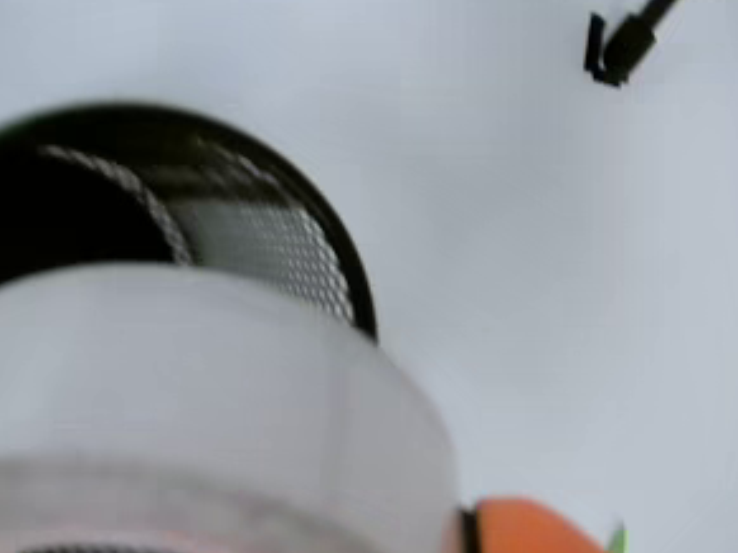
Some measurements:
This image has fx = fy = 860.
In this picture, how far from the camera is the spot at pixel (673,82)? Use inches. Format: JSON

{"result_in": 14.3}

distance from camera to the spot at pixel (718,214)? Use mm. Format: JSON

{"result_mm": 385}

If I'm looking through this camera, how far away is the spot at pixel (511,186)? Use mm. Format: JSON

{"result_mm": 322}

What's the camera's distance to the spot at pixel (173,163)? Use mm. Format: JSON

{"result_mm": 196}

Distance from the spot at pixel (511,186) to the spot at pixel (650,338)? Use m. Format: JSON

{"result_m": 0.102}

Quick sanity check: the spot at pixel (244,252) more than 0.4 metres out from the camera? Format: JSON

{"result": false}

